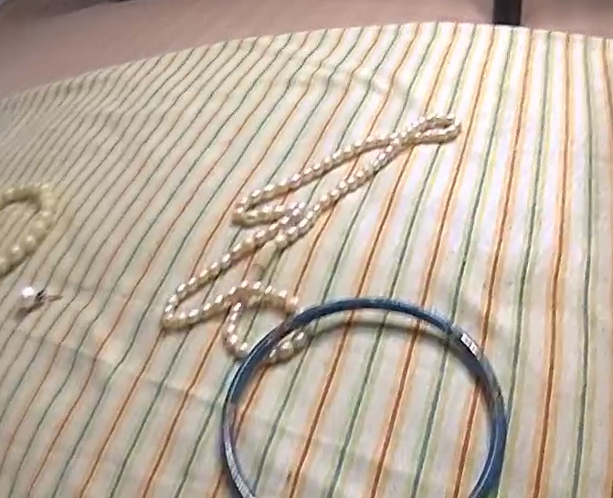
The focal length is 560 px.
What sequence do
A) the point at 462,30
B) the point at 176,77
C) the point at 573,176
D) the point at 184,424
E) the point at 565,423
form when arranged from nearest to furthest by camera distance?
the point at 565,423 → the point at 184,424 → the point at 573,176 → the point at 462,30 → the point at 176,77

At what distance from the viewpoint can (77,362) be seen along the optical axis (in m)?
0.168

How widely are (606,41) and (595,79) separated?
48 millimetres

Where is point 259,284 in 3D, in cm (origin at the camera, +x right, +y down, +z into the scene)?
(-1.4, 1.0, 16.7)

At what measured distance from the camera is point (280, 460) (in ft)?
0.427

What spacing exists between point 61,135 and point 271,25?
0.137m

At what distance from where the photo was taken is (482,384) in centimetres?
13.3

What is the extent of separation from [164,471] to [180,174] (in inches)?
4.95

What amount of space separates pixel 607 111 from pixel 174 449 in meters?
0.204

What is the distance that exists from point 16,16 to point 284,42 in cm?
41.7

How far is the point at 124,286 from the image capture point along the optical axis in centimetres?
18.6

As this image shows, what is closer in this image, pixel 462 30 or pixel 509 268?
pixel 509 268

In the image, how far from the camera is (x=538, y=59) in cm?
24.0

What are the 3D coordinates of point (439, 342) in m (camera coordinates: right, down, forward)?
(0.035, 0.024, 0.144)

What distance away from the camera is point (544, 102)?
0.214 metres

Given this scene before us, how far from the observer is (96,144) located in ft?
0.869

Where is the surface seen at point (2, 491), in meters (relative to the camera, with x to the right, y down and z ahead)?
(-0.094, 0.067, 0.141)

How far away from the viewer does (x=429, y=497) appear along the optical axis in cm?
11.6

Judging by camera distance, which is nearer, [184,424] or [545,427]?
[545,427]

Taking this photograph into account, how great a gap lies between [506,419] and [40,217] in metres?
0.203

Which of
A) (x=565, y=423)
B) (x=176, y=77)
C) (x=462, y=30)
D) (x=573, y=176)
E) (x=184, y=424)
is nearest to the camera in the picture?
(x=565, y=423)

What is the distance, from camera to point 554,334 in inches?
5.45

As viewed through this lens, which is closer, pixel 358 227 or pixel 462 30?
pixel 358 227
